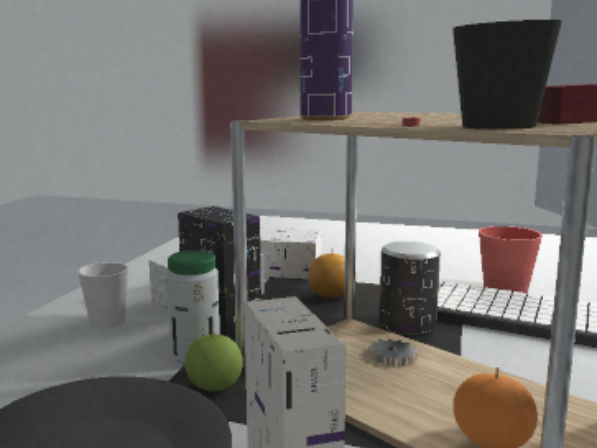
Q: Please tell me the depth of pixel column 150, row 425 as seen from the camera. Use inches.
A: 23 inches
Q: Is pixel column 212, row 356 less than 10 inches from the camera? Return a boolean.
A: False
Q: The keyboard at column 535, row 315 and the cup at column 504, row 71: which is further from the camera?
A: The keyboard
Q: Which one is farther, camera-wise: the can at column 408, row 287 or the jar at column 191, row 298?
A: The can
